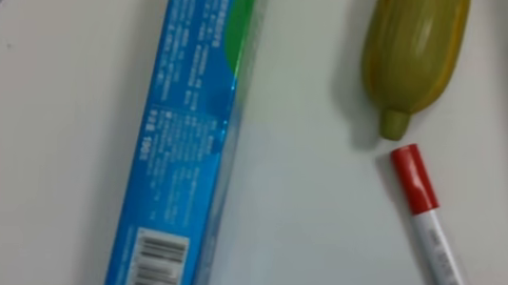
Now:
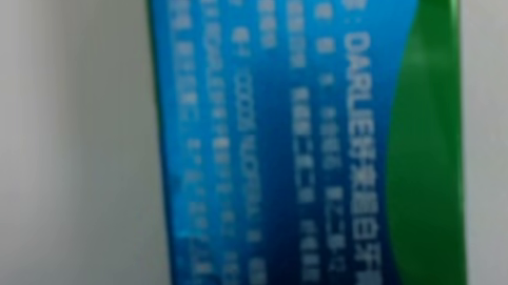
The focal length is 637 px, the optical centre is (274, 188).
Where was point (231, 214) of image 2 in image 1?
[185, 13]
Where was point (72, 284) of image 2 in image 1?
[115, 74]
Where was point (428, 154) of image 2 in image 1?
[242, 12]
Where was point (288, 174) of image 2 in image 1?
[203, 7]
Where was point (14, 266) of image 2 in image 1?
[95, 61]
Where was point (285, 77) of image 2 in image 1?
out of view
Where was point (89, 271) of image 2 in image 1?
[123, 70]
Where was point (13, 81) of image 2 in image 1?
out of view
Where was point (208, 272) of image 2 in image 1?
[173, 28]
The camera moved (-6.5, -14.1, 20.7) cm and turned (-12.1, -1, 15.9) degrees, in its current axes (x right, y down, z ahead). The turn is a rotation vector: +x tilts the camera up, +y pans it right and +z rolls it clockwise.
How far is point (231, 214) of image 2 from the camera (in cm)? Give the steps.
Match in image 1: (185, 13)
Lens distortion: small
Corrected for the turn = (185, 13) rotated by (12.1, 1, -15.9) degrees = (122, -107)
Shift in y = -107 - 214 = -321 px
Pixels from centre = -107 - 188 = -295 px
Depth = (focal length × move down - pixels from centre × move ahead) / shift = (637 × (-14.1) - (-295) × 20.7) / (-321) = (-8981.7 - (-6106.5)) / (-321) = -2875.2 / (-321) = 9.0 cm
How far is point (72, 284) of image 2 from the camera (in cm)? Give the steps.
Match in image 1: (115, 74)
Lens distortion: small
Corrected for the turn = (115, 74) rotated by (12.1, 1, -15.9) degrees = (73, -19)
Shift in y = -19 - 284 = -303 px
Pixels from centre = -19 - 188 = -207 px
Depth = (focal length × move down - pixels from centre × move ahead) / shift = (637 × (-14.1) - (-207) × 20.7) / (-303) = (-8981.7 - (-4284.9)) / (-303) = -4696.8 / (-303) = 15.5 cm
